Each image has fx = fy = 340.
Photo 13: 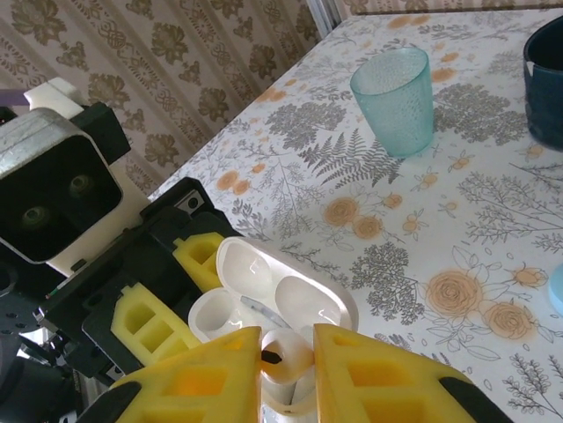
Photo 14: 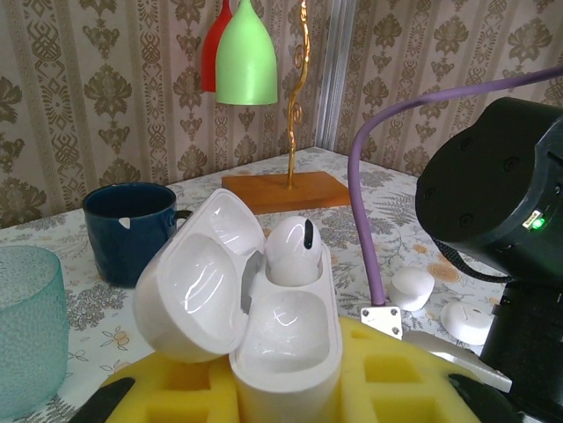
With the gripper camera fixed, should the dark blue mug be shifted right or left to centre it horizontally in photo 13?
left
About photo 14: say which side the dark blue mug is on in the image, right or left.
left
